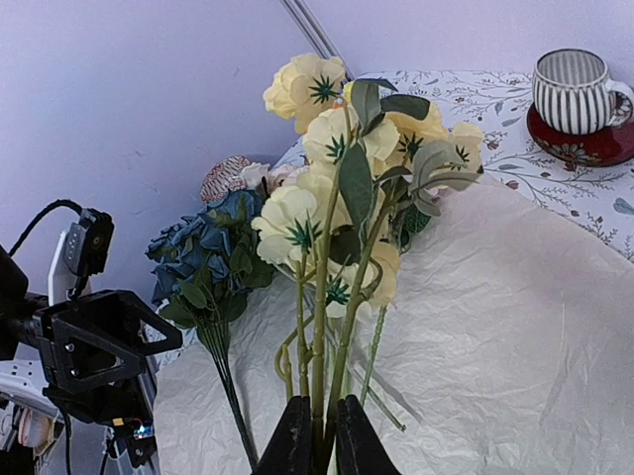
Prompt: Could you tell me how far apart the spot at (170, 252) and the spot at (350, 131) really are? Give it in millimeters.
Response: 425

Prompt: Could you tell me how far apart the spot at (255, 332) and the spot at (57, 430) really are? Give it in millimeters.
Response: 664

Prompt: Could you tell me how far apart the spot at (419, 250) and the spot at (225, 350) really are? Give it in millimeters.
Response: 254

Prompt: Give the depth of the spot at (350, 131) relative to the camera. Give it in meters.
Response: 0.105

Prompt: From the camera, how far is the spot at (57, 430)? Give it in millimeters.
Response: 547

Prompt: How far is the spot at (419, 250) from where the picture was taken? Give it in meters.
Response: 0.349

